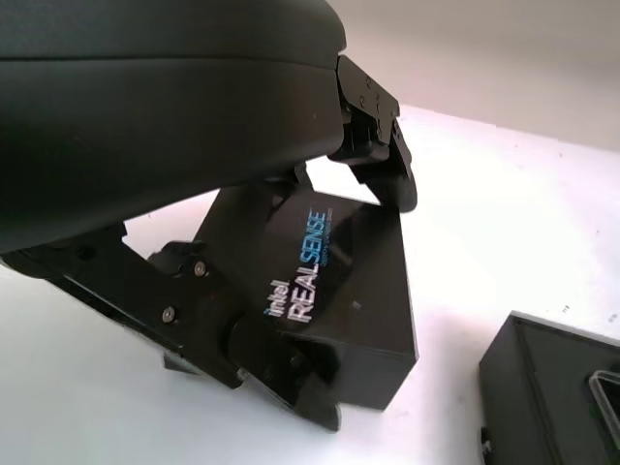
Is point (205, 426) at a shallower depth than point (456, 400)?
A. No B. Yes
B
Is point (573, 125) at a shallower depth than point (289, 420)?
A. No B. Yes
A
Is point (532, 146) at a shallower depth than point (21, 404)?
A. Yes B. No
B
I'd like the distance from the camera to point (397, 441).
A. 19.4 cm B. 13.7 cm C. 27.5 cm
B
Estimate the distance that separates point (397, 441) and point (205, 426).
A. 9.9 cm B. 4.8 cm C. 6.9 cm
C
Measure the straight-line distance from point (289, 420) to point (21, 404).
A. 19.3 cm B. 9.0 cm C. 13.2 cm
B
